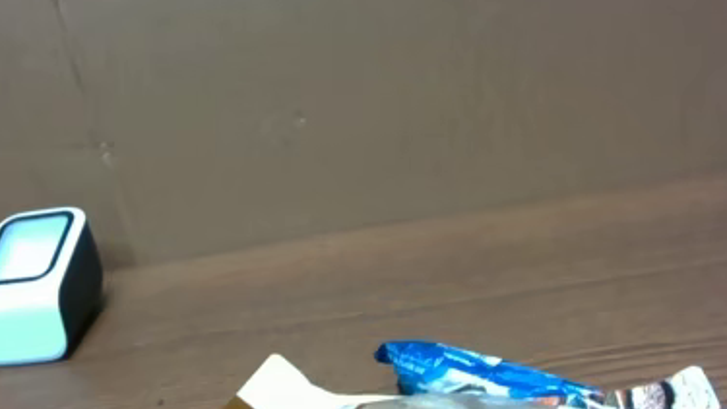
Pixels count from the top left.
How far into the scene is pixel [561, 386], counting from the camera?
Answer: Close to 31.5 centimeters.
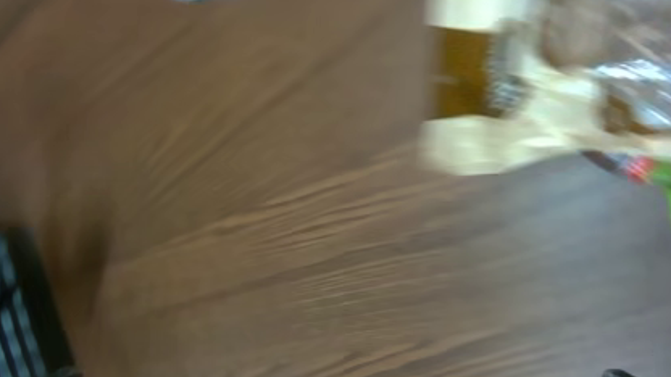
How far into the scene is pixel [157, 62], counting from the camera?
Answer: Close to 59.4 centimeters.
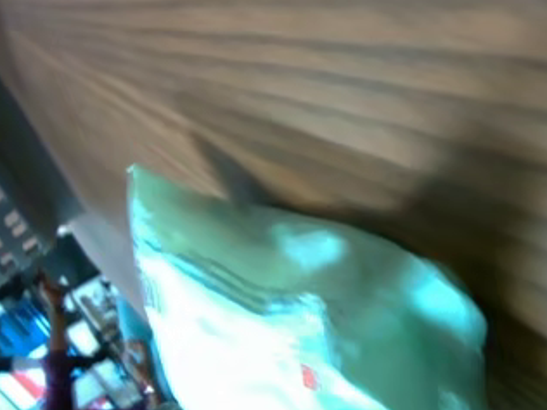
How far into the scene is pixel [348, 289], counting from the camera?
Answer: Close to 9.9 centimeters.
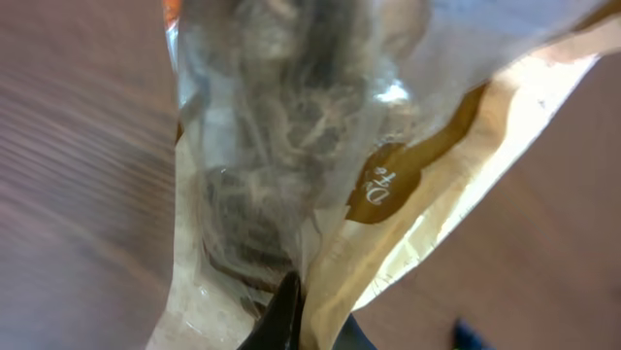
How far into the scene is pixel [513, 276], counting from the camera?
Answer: Close to 46.2 centimeters.
